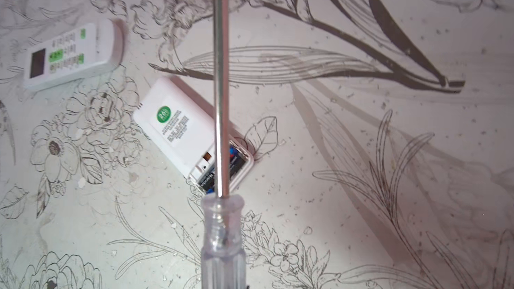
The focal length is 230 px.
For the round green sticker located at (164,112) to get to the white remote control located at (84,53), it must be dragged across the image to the left.
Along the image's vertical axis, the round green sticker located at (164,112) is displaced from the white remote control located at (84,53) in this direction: down.
